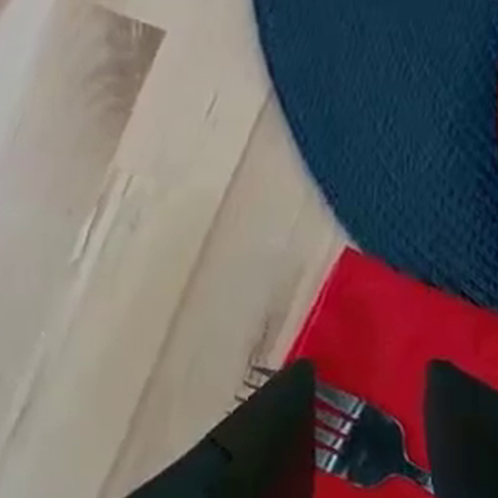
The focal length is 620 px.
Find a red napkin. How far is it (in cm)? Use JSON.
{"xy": [388, 325], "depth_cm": 22.6}
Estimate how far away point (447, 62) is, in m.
0.232
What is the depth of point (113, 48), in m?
0.241
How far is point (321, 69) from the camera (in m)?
0.235
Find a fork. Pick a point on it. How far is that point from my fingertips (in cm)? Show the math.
Where the fingertips would meet: at (371, 386), depth ≈ 11.0 cm
Fork: at (357, 432), depth ≈ 22.3 cm
Ahead = object depth − fingertip depth = 22.3 − 11.0 = 11.3 cm
Right of the fingertips ≈ 0.5 cm
Down from the fingertips ≈ 3.7 cm
Total distance = √(ahead² + right² + down²) = √(11.3² + 0.5² + 3.7²) = 11.9 cm
